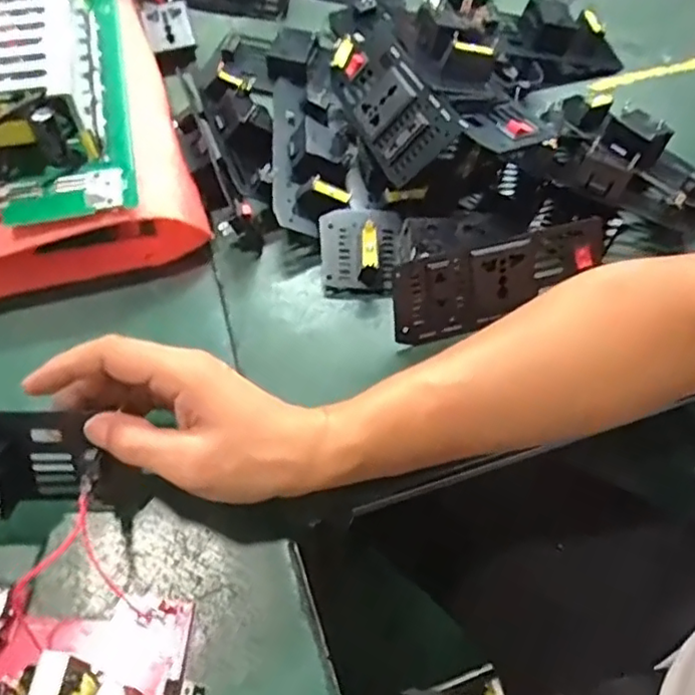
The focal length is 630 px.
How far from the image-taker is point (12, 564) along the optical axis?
1.103 ft

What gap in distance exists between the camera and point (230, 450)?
0.30m

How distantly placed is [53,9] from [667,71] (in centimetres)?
47.3

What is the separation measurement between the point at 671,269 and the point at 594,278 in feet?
0.13

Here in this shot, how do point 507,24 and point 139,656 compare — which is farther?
point 507,24

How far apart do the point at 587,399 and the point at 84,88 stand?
35.4cm

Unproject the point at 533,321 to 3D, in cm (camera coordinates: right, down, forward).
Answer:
(10.2, -1.4, 34.6)

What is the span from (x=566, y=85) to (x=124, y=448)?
1.463ft

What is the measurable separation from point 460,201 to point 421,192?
0.121ft

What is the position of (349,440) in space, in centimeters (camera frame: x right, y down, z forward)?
(0.1, 4.7, 32.1)

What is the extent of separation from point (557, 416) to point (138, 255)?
295 millimetres

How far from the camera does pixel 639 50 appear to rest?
57.8 centimetres

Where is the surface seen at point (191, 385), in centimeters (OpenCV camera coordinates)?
(-7.3, 1.8, 29.7)

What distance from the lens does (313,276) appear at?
0.43 m

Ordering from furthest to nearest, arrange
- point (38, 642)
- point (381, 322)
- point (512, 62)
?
point (512, 62) → point (381, 322) → point (38, 642)

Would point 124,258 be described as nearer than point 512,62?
Yes

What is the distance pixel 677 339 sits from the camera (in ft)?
1.04

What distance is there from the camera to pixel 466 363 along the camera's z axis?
1.130 feet

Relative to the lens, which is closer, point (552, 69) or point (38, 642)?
point (38, 642)

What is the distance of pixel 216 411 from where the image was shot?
11.70 inches

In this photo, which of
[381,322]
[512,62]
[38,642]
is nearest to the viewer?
[38,642]

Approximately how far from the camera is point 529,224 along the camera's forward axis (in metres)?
0.46

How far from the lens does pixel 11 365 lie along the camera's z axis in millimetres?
393
